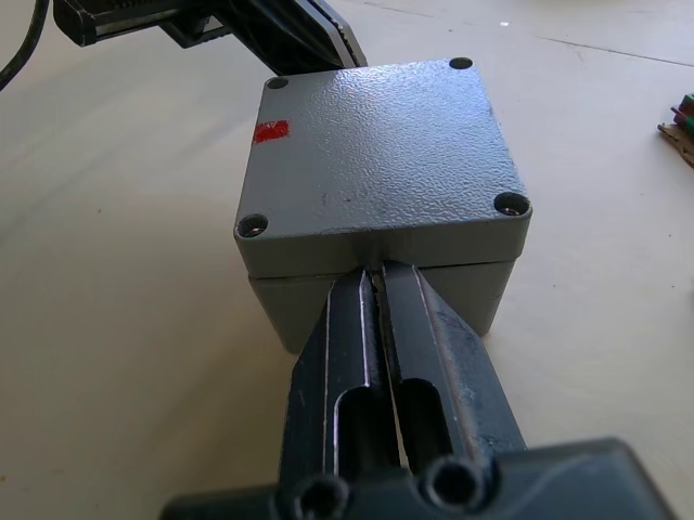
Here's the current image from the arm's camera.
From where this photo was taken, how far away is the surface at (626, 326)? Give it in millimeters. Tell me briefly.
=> Around 132 millimetres.
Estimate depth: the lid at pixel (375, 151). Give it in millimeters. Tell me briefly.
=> About 112 millimetres from the camera.
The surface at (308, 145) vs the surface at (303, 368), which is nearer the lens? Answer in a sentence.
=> The surface at (303, 368) is closer.
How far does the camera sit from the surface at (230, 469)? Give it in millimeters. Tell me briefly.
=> 119 millimetres from the camera.
